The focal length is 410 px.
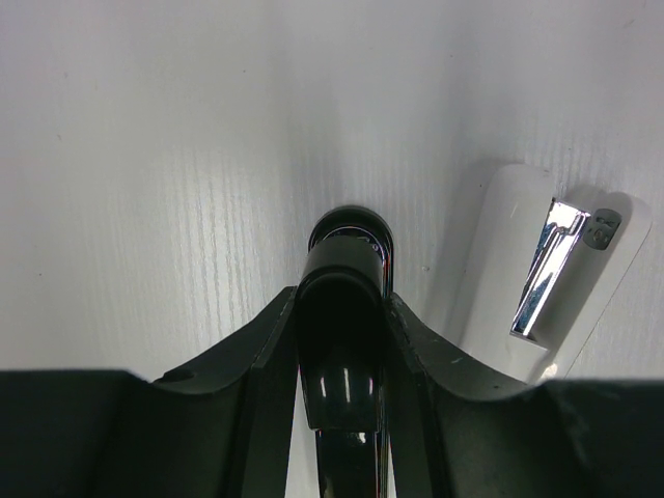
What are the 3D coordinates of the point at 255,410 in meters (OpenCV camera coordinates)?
(-0.015, 0.030, 0.075)

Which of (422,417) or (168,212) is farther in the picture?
(168,212)

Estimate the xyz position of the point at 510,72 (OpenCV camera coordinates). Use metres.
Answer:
(0.066, -0.067, 0.152)

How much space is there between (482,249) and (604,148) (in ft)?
0.20

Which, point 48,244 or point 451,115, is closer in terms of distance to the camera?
point 451,115

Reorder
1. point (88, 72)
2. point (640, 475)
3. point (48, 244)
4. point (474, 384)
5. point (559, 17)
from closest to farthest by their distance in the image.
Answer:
point (640, 475), point (474, 384), point (559, 17), point (88, 72), point (48, 244)

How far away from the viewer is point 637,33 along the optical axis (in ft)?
0.47

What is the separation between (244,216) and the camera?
0.18 m

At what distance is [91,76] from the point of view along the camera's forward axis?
0.17 m

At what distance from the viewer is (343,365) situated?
12.7 cm

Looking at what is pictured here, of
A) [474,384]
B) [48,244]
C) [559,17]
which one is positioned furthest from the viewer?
[48,244]

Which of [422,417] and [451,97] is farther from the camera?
[451,97]

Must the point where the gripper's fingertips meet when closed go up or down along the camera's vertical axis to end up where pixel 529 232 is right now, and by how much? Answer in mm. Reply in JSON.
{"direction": "up", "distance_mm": 25}

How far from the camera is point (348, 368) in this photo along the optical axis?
12.7 cm

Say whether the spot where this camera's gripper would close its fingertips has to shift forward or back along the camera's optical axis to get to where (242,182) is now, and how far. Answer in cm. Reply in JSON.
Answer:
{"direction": "forward", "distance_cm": 2.7}

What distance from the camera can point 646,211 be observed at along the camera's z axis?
0.14m

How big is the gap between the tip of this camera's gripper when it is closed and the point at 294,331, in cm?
2.7

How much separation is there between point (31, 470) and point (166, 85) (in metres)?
0.17

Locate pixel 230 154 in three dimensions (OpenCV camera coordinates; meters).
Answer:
(-0.046, -0.041, 0.174)

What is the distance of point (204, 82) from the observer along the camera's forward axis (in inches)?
6.62

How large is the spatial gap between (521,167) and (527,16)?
5.6 centimetres

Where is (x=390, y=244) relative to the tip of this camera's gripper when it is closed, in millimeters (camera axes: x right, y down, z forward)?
(21, -21, 19)

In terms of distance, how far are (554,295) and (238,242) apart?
13.2 centimetres

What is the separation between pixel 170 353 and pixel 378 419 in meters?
0.12

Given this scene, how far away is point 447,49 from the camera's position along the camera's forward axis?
153mm

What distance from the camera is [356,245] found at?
0.14 metres

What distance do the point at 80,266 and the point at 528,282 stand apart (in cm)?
20.3
